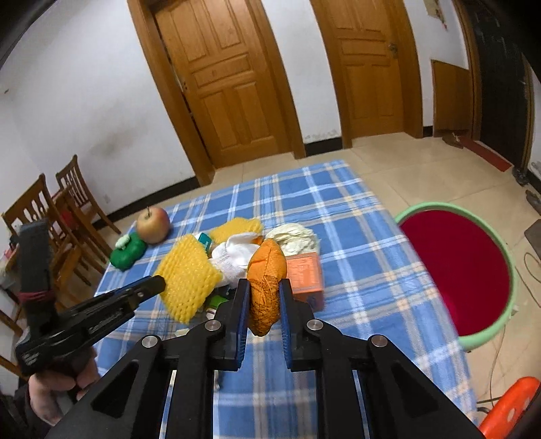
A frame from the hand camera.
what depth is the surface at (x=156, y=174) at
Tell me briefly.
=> Approximately 1.71 m.
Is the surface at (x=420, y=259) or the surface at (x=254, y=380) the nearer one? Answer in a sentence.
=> The surface at (x=254, y=380) sits closer.
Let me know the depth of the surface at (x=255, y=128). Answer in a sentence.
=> That's 1.76 m.
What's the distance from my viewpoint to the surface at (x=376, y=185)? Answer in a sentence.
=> It's 1.21 m away.
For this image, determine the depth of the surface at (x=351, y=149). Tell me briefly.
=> 1.66 m.
